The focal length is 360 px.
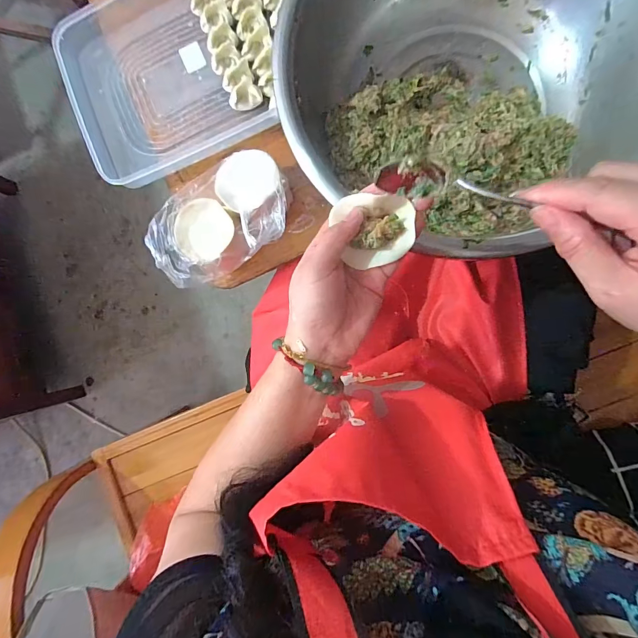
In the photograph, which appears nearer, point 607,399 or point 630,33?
point 630,33

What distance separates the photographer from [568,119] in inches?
16.72

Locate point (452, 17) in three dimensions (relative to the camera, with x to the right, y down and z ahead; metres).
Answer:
(0.172, -0.388, 0.442)

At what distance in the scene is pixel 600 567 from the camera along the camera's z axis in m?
0.19

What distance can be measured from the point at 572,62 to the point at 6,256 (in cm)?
132.8

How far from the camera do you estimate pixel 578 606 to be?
18.8cm

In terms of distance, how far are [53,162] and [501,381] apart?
1430 millimetres

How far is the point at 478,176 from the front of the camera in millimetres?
391

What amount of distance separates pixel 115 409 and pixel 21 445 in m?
0.34

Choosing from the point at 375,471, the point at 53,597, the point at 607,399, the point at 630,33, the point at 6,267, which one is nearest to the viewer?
the point at 375,471

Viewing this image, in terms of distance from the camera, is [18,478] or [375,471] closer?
[375,471]

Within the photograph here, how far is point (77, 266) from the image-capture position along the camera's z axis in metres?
1.13

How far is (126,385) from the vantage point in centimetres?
112.2

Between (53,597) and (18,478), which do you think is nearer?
(53,597)

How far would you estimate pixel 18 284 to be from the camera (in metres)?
1.01

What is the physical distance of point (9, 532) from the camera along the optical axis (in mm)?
556

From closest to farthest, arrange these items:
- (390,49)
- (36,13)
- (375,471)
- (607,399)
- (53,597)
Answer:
1. (375,471)
2. (390,49)
3. (53,597)
4. (607,399)
5. (36,13)

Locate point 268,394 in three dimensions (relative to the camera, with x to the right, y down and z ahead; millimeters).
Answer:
(-41, 62, 307)

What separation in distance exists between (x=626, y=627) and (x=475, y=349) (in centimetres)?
30.8

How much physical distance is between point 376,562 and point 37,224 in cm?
132.7

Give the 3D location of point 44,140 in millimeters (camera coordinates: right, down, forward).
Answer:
(-877, -575, 1149)

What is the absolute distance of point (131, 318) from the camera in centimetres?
109.4

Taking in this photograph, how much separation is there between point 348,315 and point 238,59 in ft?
1.36
